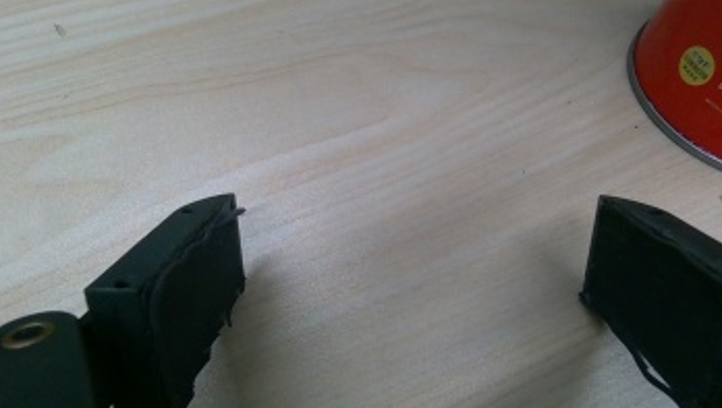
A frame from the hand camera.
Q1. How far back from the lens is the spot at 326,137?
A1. 12 cm

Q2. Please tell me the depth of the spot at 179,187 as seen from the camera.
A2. 12 cm

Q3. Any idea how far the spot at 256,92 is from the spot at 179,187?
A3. 4 cm

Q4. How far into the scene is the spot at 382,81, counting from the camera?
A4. 13 cm

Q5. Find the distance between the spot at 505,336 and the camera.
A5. 10 cm

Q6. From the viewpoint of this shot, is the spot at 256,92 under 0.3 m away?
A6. yes

